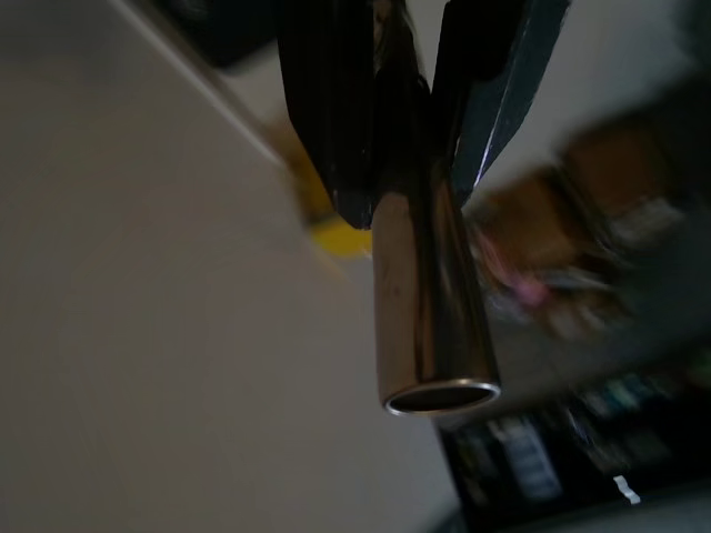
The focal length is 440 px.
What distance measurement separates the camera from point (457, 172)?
0.258 ft

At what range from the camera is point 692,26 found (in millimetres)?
838

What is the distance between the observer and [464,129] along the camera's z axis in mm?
72

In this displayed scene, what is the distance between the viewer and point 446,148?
73mm
